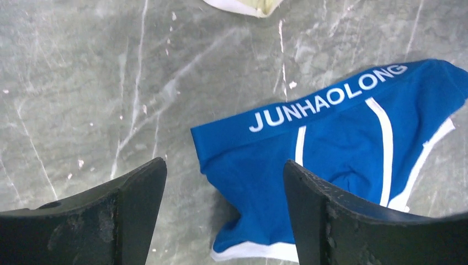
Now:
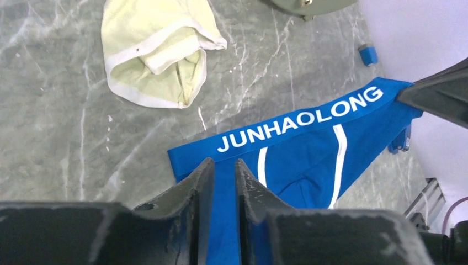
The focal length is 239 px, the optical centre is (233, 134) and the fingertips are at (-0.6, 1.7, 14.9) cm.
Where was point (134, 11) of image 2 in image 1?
out of view
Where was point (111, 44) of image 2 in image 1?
out of view
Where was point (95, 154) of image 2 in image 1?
[153, 55]
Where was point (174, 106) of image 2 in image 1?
[251, 13]
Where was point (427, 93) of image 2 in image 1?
out of view
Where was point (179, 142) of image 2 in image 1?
[246, 61]
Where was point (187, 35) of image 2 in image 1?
out of view
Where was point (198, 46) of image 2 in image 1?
out of view
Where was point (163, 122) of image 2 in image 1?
[233, 32]
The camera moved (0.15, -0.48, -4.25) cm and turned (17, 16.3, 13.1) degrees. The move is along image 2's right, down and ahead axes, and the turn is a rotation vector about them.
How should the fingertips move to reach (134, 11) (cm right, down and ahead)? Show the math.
In image 1: out of view, so can't triangulate
Estimated depth: about 25.0 cm
Right of the camera: about -10.5 cm
Down from the camera: about -13.0 cm
From the fingertips = (right, down, depth) - fingertips = (-10.5, -13.0, 25.0) - (-0.6, 1.7, 14.9) = (-9.9, -14.7, 10.1) cm
Is that point where the fingertips would close? no
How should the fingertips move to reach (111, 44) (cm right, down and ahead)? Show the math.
In image 1: out of view, so can't triangulate
Estimated depth: about 24.4 cm
Right of the camera = (x - centre x) * depth / focal length = (111 - 233) * 24.4 / 239 = -12.5 cm
Down from the camera = (y - centre y) * depth / focal length = (44 - 134) * 24.4 / 239 = -9.2 cm
From the fingertips = (right, down, depth) - fingertips = (-12.5, -9.2, 24.4) - (-0.6, 1.7, 14.9) = (-11.9, -10.9, 9.5) cm
Is that point where the fingertips would close? no
